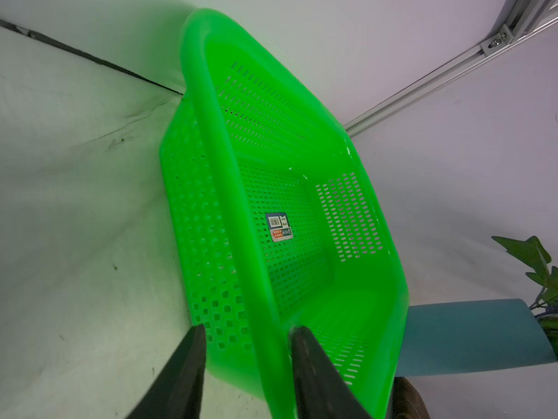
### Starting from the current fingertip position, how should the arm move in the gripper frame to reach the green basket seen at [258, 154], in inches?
0.2 to the right, 0.2 up, 9.5 forward

